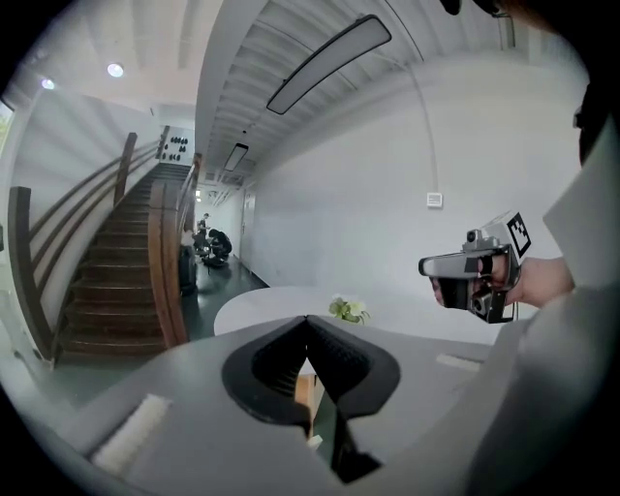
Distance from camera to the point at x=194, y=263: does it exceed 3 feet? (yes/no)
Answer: yes
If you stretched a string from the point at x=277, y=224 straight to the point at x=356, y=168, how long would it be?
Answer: 4.7 feet
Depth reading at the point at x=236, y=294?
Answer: 6.9 feet
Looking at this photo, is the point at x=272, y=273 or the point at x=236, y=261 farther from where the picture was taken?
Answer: the point at x=236, y=261
